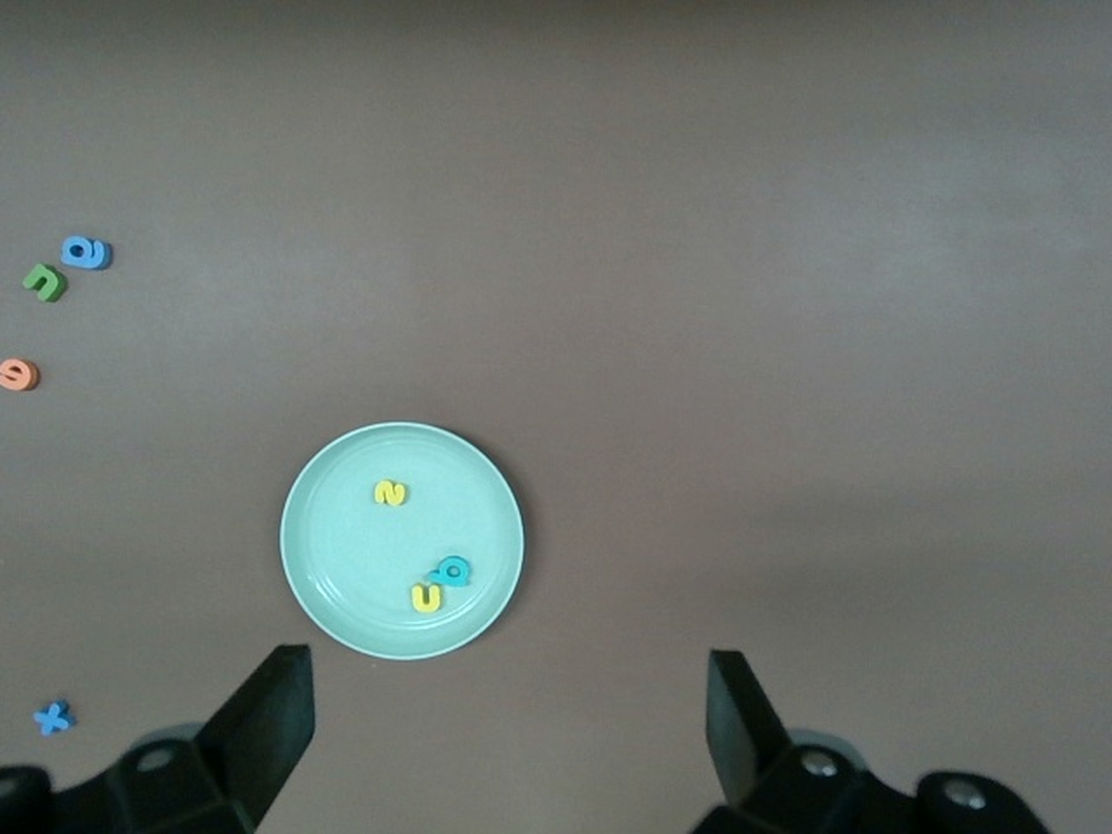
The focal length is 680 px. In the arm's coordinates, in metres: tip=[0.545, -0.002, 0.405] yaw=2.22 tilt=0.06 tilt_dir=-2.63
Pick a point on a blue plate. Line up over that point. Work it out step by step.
Blue plate: pixel (357, 555)
Spot straight below the gripper: (539, 463)
Gap right in the picture: about -0.156 m
Gap up in the picture: about -0.076 m
Picture right, in the arm's axes = (cos(yaw), sin(yaw)) = (cos(2.22), sin(2.22)) = (-0.605, 0.797)
Picture up, in the arm's axes = (-sin(yaw), cos(yaw)) = (-0.797, -0.605)
Move = gap right * picture right + gap up * picture up = -0.156 * (-0.605, 0.797) + (-0.076) * (-0.797, -0.605) = (0.155, -0.078) m
Goal = tip + move = (0.545, -0.002) + (0.155, -0.078) = (0.700, -0.080) m
Distance to move = sqrt(0.155^2 + (-0.078)^2) = 0.174 m
Lined up already (within 0.02 m)? 0.174 >= 0.02, so no
